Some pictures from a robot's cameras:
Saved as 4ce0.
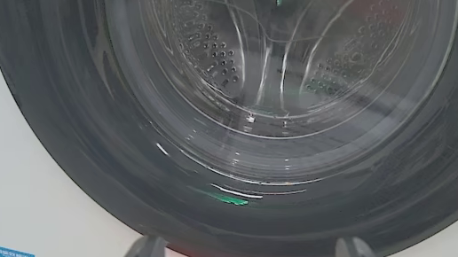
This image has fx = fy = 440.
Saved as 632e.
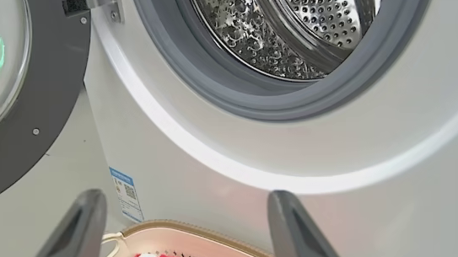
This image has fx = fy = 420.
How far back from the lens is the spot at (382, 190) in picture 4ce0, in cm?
38.8

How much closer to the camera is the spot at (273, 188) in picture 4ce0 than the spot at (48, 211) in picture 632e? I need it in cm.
39.4

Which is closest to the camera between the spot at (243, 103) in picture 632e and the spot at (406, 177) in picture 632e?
spot at (406, 177) in picture 632e

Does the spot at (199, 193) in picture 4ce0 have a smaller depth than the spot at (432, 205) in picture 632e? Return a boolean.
false

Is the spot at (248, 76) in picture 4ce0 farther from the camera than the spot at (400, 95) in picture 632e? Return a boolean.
true

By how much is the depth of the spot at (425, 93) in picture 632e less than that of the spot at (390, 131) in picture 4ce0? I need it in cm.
5.7

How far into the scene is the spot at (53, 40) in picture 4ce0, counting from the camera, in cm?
39.7

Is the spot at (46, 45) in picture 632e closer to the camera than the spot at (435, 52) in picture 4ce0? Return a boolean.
false

